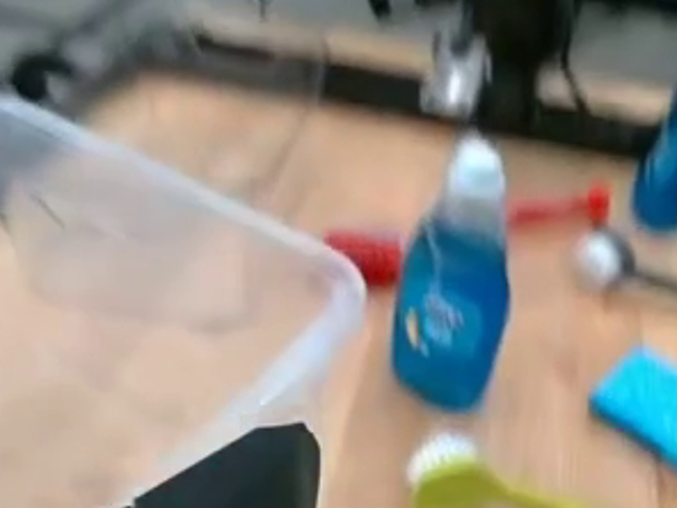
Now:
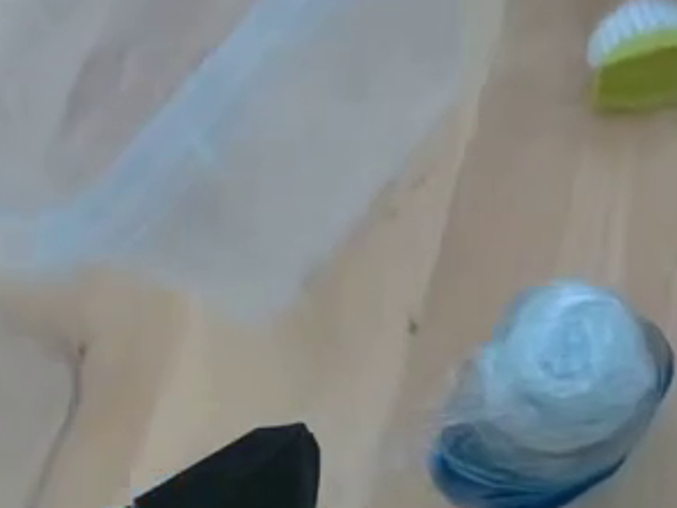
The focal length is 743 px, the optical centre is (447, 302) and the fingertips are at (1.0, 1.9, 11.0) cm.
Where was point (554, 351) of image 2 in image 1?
out of view
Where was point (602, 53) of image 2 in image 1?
[419, 475]
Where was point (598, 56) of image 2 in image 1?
[415, 476]
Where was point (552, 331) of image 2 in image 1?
out of view
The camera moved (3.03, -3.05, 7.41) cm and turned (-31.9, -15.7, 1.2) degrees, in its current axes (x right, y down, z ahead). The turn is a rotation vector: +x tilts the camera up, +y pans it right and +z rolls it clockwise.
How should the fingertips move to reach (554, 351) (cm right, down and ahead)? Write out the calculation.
Match in image 1: out of view, so can't triangulate
Depth by eye ~ 12.0 cm
Right of the camera = (x - centre x) * depth / focal length = (554 - 447) * 12.0 / 743 = 1.7 cm
Down from the camera = (y - centre y) * depth / focal length = (351 - 302) * 12.0 / 743 = 0.8 cm
Offset = (right, down, depth) - fingertips = (1.7, 0.8, 12.0) - (1.0, 1.9, 11.0) = (0.7, -1.1, 1.0) cm
Would closing now pinch that exact spot? maybe
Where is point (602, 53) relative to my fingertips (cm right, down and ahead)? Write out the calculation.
Match in image 1: (419, 475)
Lens distortion: small
Corrected for the turn = (419, 475) rotated by (31.9, 15.7, -1.2) degrees = (633, 43)
Shift in x = 633 - 602 = 31 px
Pixels from centre = 633 - 447 = 186 px
Depth = (focal length * move right - pixels from centre * move ahead) / shift = (743 * 3.03 - 186 * 7.41) / 31 = (2251.29 - 1378.26) / 31 = 873.03 / 31 = 28.2 cm
Right of the camera = (x - centre x) * depth / focal length = (602 - 447) * 28.2 / 743 = 5.9 cm
Down from the camera = (y - centre y) * depth / focal length = (53 - 302) * 28.2 / 743 = -9.5 cm
Offset = (right, down, depth) - fingertips = (5.9, -9.5, 28.2) - (1.0, 1.9, 11.0) = (4.9, -11.4, 17.2) cm
Would closing now pinch that exact spot? no
